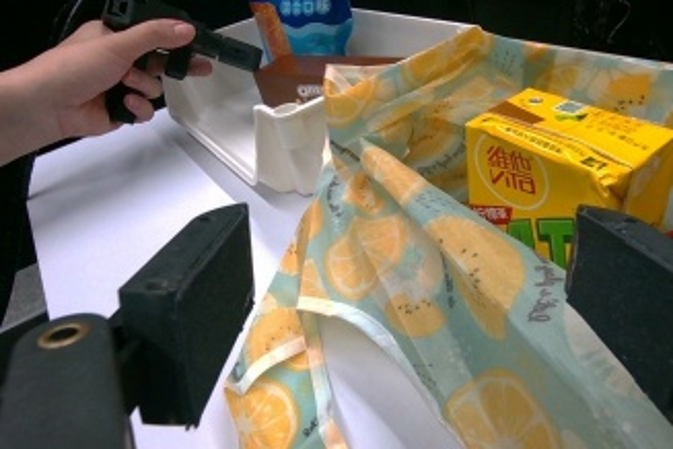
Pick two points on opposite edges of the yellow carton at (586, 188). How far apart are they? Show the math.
Actual size ≈ 7.3 cm
Edge pixels: (466, 153), (661, 210)
Apparent size = sqrt((661 - 466)^2 + (210 - 153)^2) = 203 px
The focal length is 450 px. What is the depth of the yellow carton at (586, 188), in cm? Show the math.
Distance from the camera = focal length * actual size / apparent size = 450 * 7.3 / 203 = 16.2 cm
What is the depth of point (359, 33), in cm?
47.7
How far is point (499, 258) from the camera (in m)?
0.146
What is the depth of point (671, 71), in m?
0.193
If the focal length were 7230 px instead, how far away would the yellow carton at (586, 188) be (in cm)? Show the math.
Distance from the camera = focal length * actual size / apparent size = 7230 * 7.3 / 203 = 260.0 cm
